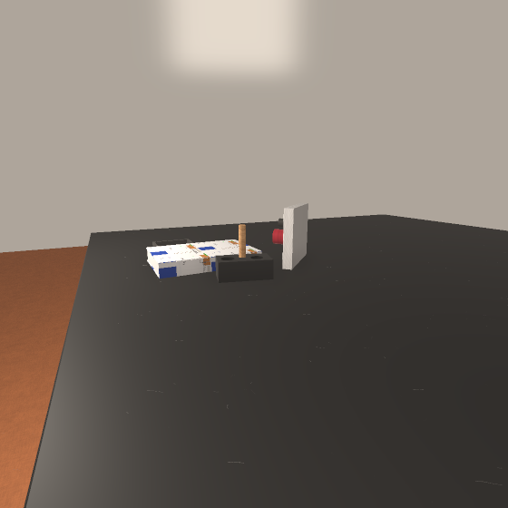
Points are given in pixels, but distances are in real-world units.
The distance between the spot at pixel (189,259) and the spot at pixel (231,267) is 9.8 centimeters.
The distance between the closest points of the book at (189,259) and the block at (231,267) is 2.1 centimeters.
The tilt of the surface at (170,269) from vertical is 0 deg.
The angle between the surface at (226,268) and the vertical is 0 deg.
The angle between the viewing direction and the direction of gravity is 76 deg.
